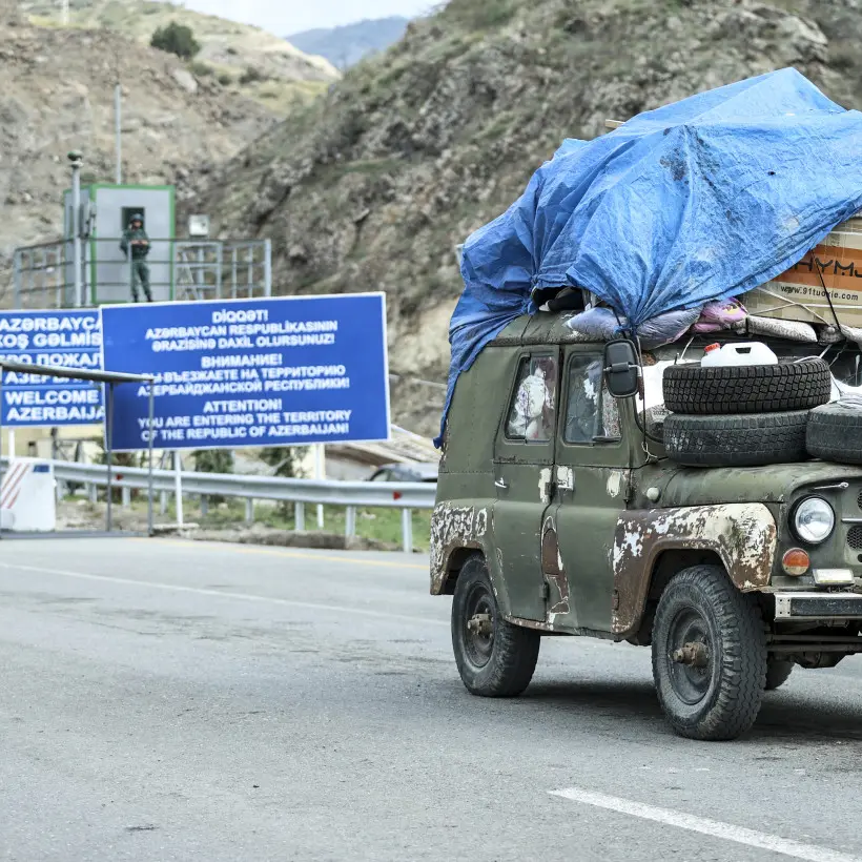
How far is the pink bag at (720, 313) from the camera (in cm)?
921.1
